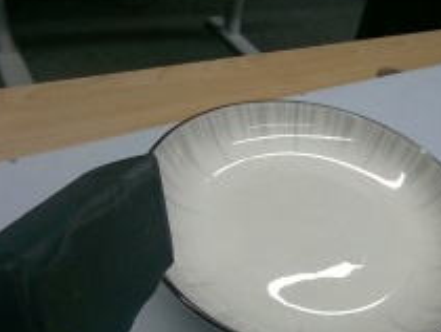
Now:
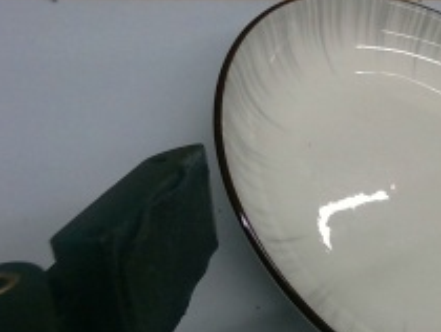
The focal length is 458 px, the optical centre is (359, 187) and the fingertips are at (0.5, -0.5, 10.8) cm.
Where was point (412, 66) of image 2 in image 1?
[294, 144]
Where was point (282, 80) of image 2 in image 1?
[187, 177]
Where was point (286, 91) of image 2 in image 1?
[192, 183]
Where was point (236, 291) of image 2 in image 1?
[164, 328]
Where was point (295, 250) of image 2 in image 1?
[208, 290]
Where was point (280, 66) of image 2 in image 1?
[184, 167]
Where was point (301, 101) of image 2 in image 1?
[207, 189]
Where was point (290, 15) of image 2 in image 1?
[186, 132]
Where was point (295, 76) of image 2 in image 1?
[197, 172]
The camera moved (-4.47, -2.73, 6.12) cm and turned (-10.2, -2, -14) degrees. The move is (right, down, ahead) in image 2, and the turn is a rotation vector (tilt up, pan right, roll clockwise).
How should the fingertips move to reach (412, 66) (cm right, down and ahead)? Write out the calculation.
In image 1: (294, 144)
Lens distortion: small
Corrected for the turn = (294, 144) rotated by (10.2, 2, 14) degrees = (331, 47)
Shift in x = 331 - 412 = -81 px
Pixels from centre = 331 - 359 = -28 px
Depth = (focal length * move right - pixels from centre * move ahead) / shift = (458 * (-4.47) - (-28) * 6.12) / (-81) = (-2047.26 - (-171.36)) / (-81) = -1875.9 / (-81) = 23.2 cm
Right of the camera = (x - centre x) * depth / focal length = (412 - 359) * 23.2 / 458 = 2.7 cm
Down from the camera = (y - centre y) * depth / focal length = (66 - 187) * 23.2 / 458 = -6.1 cm
From the fingertips = (right, down, depth) - fingertips = (2.7, -6.1, 23.2) - (0.5, -0.5, 10.8) = (2.2, -5.6, 12.4) cm
Between the fingers? no
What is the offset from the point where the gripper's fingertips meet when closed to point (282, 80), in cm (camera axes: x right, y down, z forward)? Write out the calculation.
In image 1: (187, 177)
Lens distortion: small
Corrected for the turn = (187, 177) rotated by (10.2, 2, 14) degrees = (218, 55)
Shift in x = 218 - 282 = -64 px
Pixels from centre = 218 - 359 = -141 px
Depth = (focal length * move right - pixels from centre * move ahead) / shift = (458 * (-4.47) - (-141) * 6.12) / (-64) = (-2047.26 - (-862.92)) / (-64) = -1184.34 / (-64) = 18.5 cm
Right of the camera = (x - centre x) * depth / focal length = (282 - 359) * 18.5 / 458 = -3.1 cm
Down from the camera = (y - centre y) * depth / focal length = (80 - 187) * 18.5 / 458 = -4.3 cm
From the fingertips = (right, down, depth) - fingertips = (-3.1, -4.3, 18.5) - (0.5, -0.5, 10.8) = (-3.6, -3.8, 7.7) cm
Between the fingers? no
